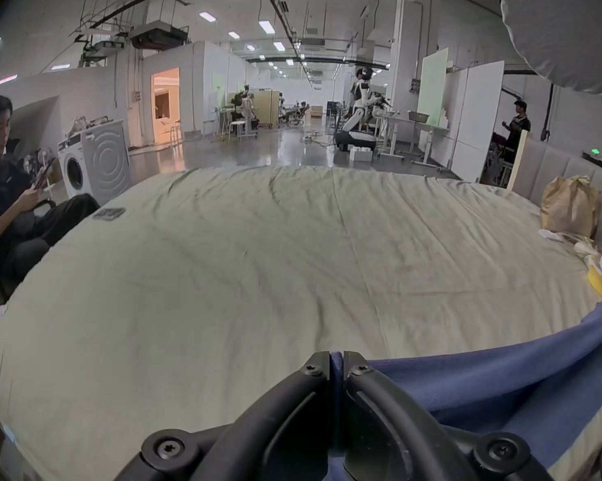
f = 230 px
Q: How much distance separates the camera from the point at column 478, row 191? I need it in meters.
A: Roughly 0.861 meters
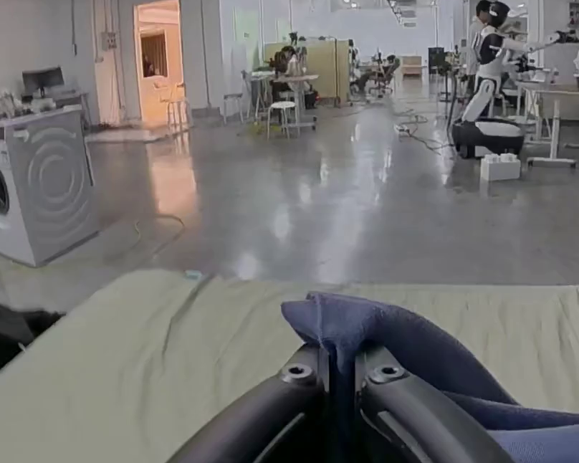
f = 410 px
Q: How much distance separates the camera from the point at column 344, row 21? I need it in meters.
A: Roughly 6.508 meters
